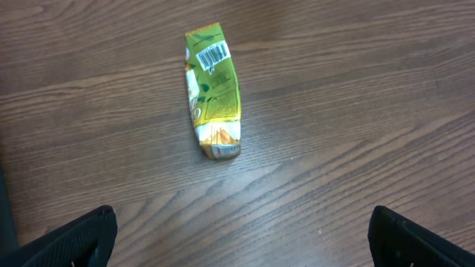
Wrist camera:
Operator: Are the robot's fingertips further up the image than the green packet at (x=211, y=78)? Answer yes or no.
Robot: No.
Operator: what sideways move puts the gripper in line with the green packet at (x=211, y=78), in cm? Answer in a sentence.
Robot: The left/right gap between the gripper fingers and the green packet at (x=211, y=78) measures 2.6 cm to the left.
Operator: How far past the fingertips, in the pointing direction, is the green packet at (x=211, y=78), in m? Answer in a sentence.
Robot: Looking down the gripper's axis, the fingertips are behind the green packet at (x=211, y=78) by 0.168 m.
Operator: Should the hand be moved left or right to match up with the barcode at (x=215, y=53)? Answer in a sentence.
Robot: The side of the gripper that the barcode at (x=215, y=53) is on is the left.
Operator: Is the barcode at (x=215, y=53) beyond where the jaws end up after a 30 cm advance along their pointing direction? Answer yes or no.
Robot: no
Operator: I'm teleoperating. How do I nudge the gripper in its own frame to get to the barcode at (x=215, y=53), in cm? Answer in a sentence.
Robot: The fingertips will meet the barcode at (x=215, y=53) after a gripper-frame move of 2.2 cm to the left, 3.9 cm up and 18.0 cm forward.
